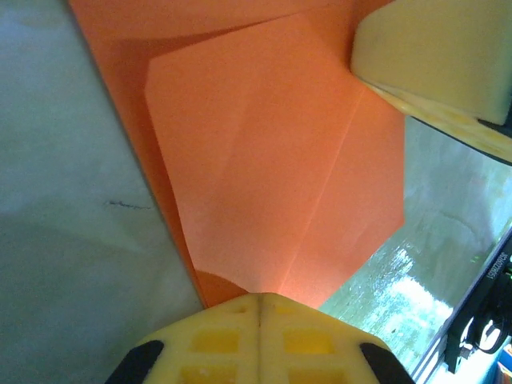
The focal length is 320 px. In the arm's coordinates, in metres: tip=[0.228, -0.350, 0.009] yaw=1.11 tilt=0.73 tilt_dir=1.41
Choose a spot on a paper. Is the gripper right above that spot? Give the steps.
Paper: at (272, 160)
Spot straight below the gripper: (259, 289)
Offset right in the picture ≈ 0.001 m
Offset up in the picture ≈ 0.040 m
Picture right, in the arm's axes = (cos(yaw), sin(yaw)) = (cos(1.11), sin(1.11)) = (0.445, 0.896)
Picture up, in the arm's axes = (-sin(yaw), cos(yaw)) = (-0.896, 0.445)
Move = offset right × picture right + offset up × picture up = 0.001 × (0.445, 0.896) + 0.040 × (-0.896, 0.445) = (-0.035, 0.019) m
Target = tip + move = (0.228, -0.350) + (-0.035, 0.019) = (0.193, -0.331) m
Distance to move = √((-0.035)² + 0.019²) = 0.040 m
Lined up (within 0.02 m)? 0.040 ≥ 0.02, so no
